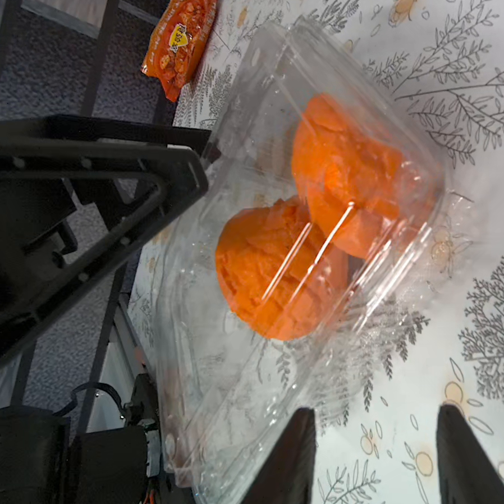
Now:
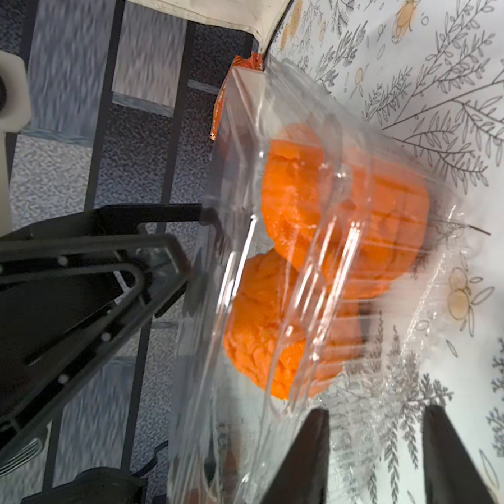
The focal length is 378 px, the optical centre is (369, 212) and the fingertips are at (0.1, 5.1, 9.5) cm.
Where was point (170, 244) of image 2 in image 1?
[193, 161]
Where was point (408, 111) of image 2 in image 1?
[402, 91]
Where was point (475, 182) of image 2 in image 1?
[463, 160]
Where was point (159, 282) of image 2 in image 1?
[179, 194]
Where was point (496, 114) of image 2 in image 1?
[487, 110]
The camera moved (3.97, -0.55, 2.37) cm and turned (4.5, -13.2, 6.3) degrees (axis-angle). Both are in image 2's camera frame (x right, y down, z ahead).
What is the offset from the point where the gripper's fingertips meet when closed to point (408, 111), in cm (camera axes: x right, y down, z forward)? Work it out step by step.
Match in image 1: (402, 91)
Lens distortion: small
Without the rotation = (402, 91) rotated by (-4.5, 13.2, -6.3) degrees = (479, 111)
Disparity in x = 479 - 408 = 71 px
Pixels from centre = 479 - 369 = 110 px
Depth = (focal length × move right - pixels from centre × move ahead) / disparity = (378 × 3.97 - 110 × 2.37) / 71 = (1500.66 - 260.7) / 71 = 1239.96 / 71 = 17.5 cm
Right of the camera ≈ 1.8 cm
Down from the camera ≈ -4.3 cm
From the fingertips = (right, down, depth) - fingertips = (1.8, -4.3, 17.5) - (0.1, 5.1, 9.5) = (1.7, -9.4, 8.0) cm
Would closing now pinch that exact spot? no
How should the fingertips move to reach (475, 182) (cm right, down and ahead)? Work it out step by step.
Match in image 1: (463, 160)
Lens distortion: small
Without the rotation = (463, 160) rotated by (-4.5, 13.2, -6.3) degrees = (556, 171)
Disparity in x = 556 - 475 = 81 px
Pixels from centre = 556 - 369 = 187 px
Depth = (focal length × move right - pixels from centre × move ahead) / disparity = (378 × 3.97 - 187 × 2.37) / 81 = (1500.66 - 443.19) / 81 = 1057.47 / 81 = 13.1 cm
Right of the camera = (x - centre x) × depth / focal length = (475 - 369) × 13.1 / 378 = 3.7 cm
Down from the camera = (y - centre y) × depth / focal length = (182 - 212) × 13.1 / 378 = -1.0 cm
From the fingertips = (right, down, depth) - fingertips = (3.7, -1.0, 13.1) - (0.1, 5.1, 9.5) = (3.6, -6.1, 3.6) cm
Would closing now pinch that exact spot? no
